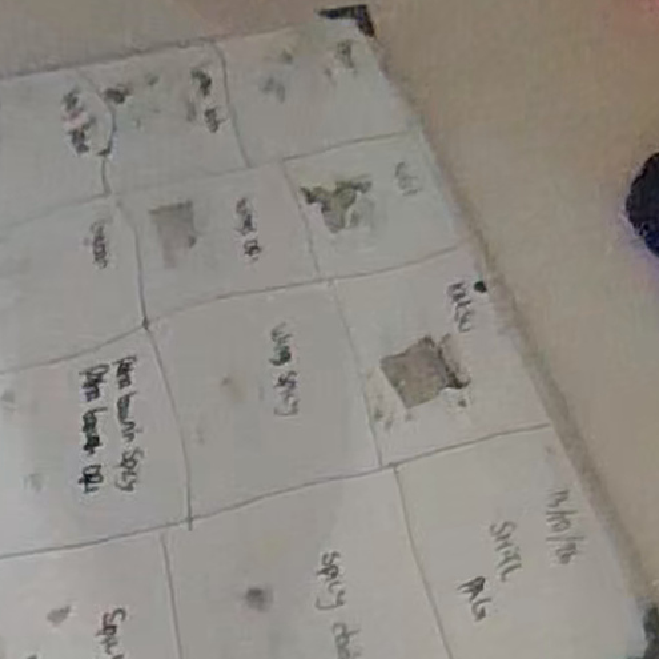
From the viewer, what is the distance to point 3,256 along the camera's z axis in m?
0.716

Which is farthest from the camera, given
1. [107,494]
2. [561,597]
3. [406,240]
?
[406,240]

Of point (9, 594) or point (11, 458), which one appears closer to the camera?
point (9, 594)

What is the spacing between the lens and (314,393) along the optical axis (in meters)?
0.642

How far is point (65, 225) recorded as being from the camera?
74.2 cm

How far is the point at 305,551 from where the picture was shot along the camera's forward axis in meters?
0.572

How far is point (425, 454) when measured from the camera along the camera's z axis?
0.609 metres

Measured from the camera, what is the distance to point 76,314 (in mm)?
688

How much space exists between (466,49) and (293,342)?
1.515 ft

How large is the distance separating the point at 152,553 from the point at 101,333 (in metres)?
0.160

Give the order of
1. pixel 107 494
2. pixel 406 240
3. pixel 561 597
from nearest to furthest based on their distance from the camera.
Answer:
pixel 561 597
pixel 107 494
pixel 406 240

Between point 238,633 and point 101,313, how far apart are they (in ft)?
0.778

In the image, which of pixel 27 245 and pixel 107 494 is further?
pixel 27 245

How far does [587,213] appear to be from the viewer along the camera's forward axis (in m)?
0.724

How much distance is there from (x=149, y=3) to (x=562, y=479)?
2.456 ft

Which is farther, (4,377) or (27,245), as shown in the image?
(27,245)

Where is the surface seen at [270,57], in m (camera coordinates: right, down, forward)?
(-0.041, -0.198, 0.820)

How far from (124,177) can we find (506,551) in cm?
38.0

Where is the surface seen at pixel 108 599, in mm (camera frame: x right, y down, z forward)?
(-118, 145, 564)

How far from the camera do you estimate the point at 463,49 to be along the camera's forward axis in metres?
1.011

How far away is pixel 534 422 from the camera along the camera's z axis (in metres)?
0.614

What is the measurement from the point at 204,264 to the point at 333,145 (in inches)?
5.34

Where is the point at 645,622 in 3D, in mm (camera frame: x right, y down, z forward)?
(166, 153, 530)
